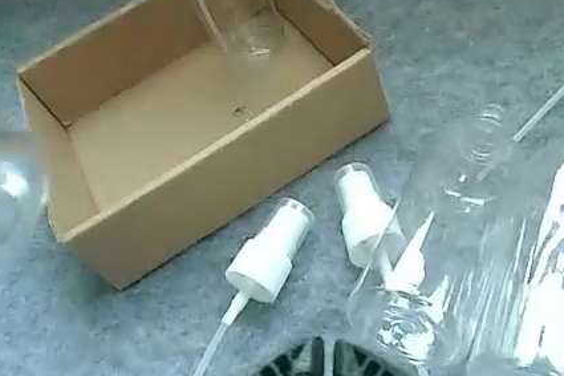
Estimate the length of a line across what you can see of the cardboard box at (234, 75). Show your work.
True size ~ 15.7 cm
Endpoints: (49, 191), (338, 10)
Size in the image = sqrt((338 - 49)**2 + (191 - 10)**2) = 341 px
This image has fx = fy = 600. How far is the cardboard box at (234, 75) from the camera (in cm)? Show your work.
Distance from the camera = focal length * true size / size in the image = 600 * 15.7 / 341 = 27.6 cm
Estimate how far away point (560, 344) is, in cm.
20.5
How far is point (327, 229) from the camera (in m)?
0.26
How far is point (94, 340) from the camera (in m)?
0.26
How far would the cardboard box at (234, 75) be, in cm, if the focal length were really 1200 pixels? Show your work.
Distance from the camera = focal length * true size / size in the image = 1200 * 15.7 / 341 = 55.2 cm
